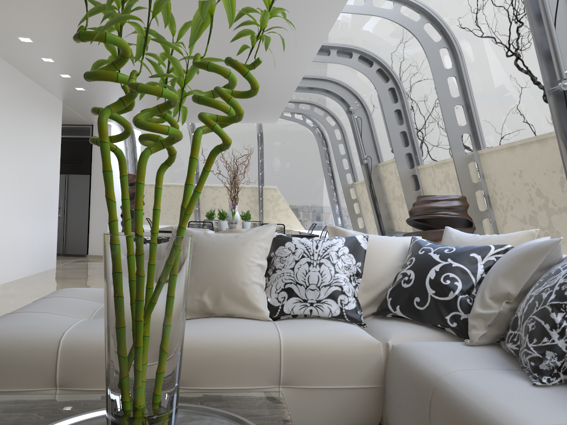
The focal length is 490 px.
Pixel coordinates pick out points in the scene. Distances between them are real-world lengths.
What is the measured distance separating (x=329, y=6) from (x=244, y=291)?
305 cm

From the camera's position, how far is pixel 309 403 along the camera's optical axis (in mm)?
2113

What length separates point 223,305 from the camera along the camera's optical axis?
2.42 metres

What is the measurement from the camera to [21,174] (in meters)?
6.98

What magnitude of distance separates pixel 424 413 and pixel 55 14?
16.0 ft

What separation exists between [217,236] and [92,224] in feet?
29.3

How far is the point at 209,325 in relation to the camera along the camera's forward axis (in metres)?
2.25

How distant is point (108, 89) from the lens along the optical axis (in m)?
7.61

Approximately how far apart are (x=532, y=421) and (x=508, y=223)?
3.78 m

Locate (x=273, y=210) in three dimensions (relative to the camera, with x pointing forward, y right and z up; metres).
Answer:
(11.58, -0.23, 0.06)

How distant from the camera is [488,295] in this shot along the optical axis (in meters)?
2.06

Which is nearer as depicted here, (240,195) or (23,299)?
(23,299)

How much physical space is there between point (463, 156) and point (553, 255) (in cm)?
322

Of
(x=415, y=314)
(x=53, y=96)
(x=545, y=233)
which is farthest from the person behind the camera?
(x=53, y=96)

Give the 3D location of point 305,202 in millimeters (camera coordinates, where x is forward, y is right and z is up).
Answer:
(11509, 526, 227)

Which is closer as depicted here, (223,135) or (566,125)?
(223,135)

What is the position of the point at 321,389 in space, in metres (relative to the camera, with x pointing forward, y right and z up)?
(2.12, 0.17, -0.76)

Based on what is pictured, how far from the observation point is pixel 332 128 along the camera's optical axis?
951 cm

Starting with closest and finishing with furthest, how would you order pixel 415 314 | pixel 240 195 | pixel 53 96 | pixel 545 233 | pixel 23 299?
pixel 415 314, pixel 545 233, pixel 23 299, pixel 53 96, pixel 240 195

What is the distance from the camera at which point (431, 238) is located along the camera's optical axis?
4.03 meters

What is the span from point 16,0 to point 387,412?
4.68m

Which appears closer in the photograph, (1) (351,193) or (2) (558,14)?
(2) (558,14)

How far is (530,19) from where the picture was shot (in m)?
3.40
